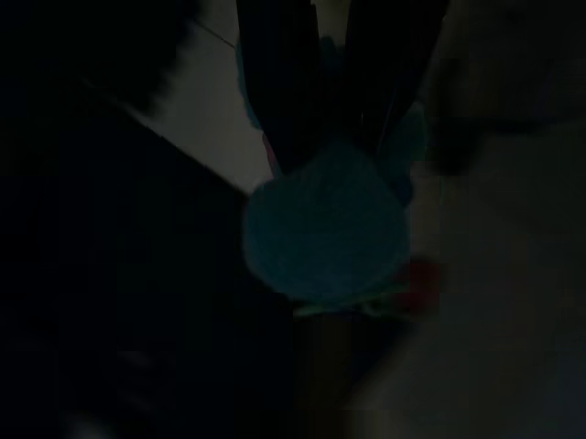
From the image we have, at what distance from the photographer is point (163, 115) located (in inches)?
31.86

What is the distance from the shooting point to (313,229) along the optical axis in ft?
0.239

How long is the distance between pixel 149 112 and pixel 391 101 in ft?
2.796

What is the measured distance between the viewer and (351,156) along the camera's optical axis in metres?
0.075

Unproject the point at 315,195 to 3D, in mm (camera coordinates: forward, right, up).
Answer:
(73, 4, 6)

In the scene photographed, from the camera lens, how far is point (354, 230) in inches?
2.87

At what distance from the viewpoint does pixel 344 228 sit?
0.073m

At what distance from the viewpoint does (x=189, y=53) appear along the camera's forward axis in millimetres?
781

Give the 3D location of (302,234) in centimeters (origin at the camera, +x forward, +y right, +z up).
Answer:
(7.3, 0.2, -0.2)

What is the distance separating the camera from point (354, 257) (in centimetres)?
7.5

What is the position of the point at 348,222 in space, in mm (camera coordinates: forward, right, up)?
(73, 11, 1)

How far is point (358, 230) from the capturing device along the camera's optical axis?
0.240 feet

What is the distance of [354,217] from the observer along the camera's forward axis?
7.3cm
